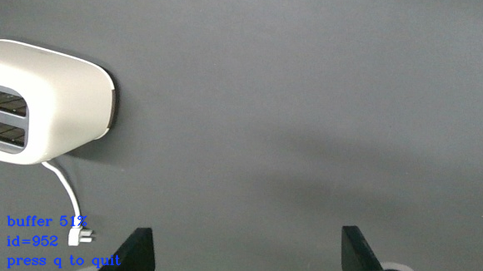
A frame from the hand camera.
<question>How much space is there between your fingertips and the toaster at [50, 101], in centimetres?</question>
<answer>37.2 centimetres in a straight line.</answer>
